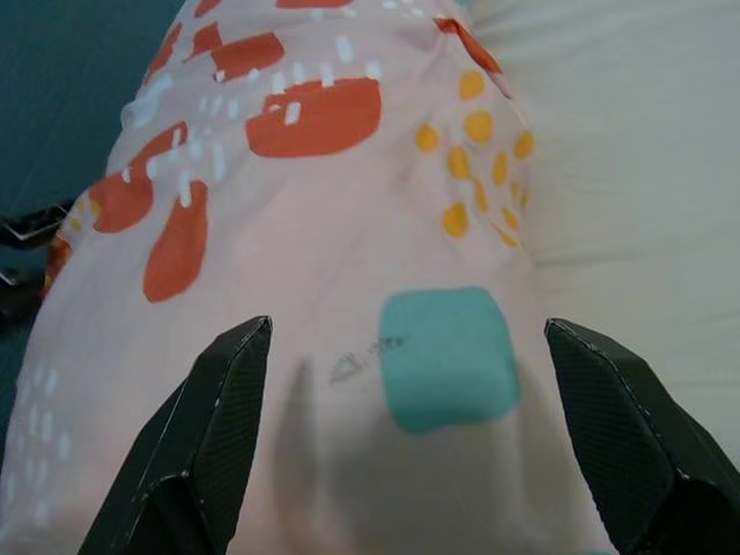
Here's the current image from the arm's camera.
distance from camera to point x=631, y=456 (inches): 3.0
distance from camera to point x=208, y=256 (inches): 6.9
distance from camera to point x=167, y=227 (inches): 7.7
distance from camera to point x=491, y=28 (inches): 12.1
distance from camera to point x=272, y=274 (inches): 6.5
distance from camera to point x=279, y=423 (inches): 5.8
